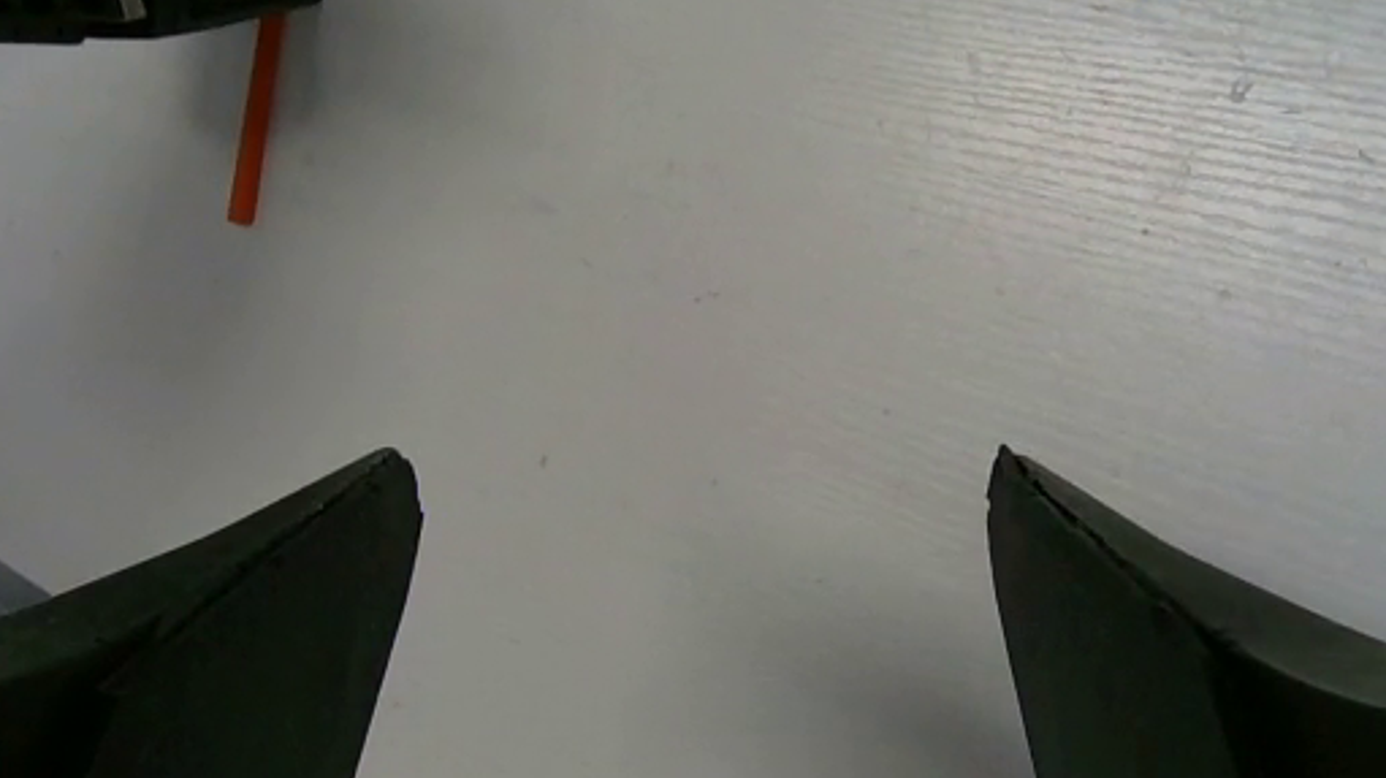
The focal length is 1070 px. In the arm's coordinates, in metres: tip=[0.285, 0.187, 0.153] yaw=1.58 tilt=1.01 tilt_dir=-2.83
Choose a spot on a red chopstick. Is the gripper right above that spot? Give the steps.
Red chopstick: pixel (267, 60)
Where the gripper would land: (951, 452)
Gap right in the picture: about -0.247 m
Gap up in the picture: about 0.134 m
Picture right, in the arm's axes = (cos(yaw), sin(yaw)) = (cos(1.58), sin(1.58)) = (-0.009, 1.000)
Picture up, in the arm's axes = (-sin(yaw), cos(yaw)) = (-1.000, -0.009)
Move = gap right * picture right + gap up * picture up = -0.247 * (-0.009, 1.000) + 0.134 * (-1.000, -0.009) = (-0.132, -0.248) m
Goal = tip + move = (0.285, 0.187) + (-0.132, -0.248) = (0.153, -0.061) m
Length of the move = sqrt((-0.132)^2 + (-0.248)^2) = 0.281 m
Lined up (within 0.02 m)? 0.281 >= 0.02, so no
